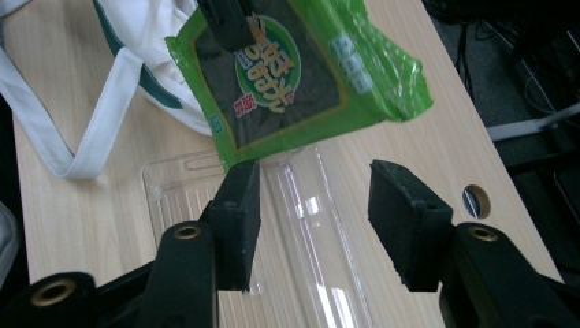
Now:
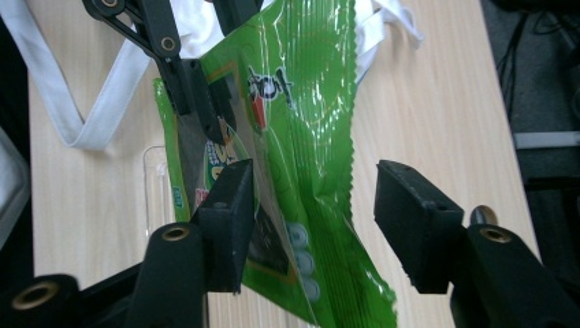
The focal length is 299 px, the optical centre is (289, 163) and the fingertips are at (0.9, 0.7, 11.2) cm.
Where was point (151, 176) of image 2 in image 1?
[149, 200]
